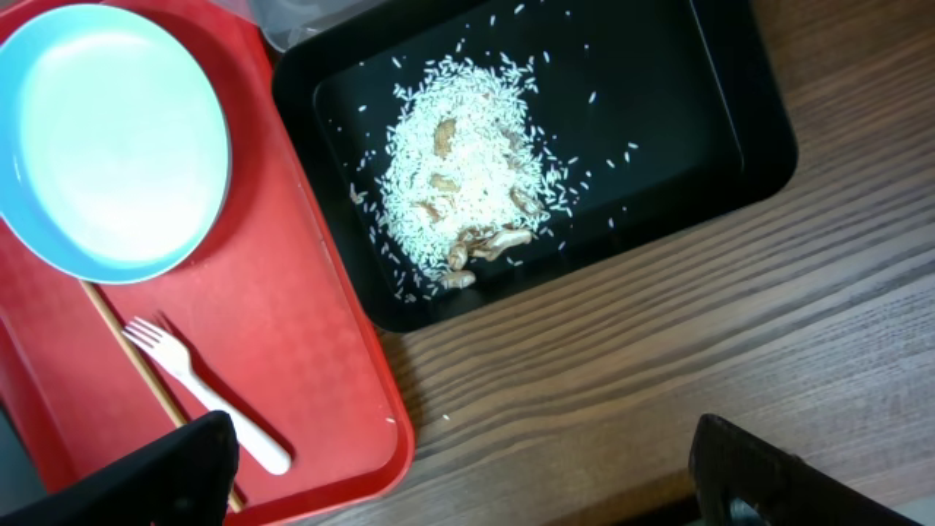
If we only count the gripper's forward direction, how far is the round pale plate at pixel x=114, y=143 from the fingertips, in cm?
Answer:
~26.5 cm
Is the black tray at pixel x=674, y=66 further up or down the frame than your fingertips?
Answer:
up
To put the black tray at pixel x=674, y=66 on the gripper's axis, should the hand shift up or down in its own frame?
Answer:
up
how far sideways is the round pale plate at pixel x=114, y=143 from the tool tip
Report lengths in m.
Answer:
left: 0.250 m
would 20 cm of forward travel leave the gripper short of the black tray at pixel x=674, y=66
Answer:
yes
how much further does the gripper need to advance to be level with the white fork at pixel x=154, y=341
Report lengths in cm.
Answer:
~22.4 cm
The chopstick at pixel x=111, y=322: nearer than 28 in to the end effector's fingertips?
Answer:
yes
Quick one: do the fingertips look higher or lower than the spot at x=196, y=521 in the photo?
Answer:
higher
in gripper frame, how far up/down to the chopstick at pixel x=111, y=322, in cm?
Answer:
down: 11.8 cm
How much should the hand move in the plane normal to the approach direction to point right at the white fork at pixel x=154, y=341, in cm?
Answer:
left: 23.4 cm and down: 13.0 cm
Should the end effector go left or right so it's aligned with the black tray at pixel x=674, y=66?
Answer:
right
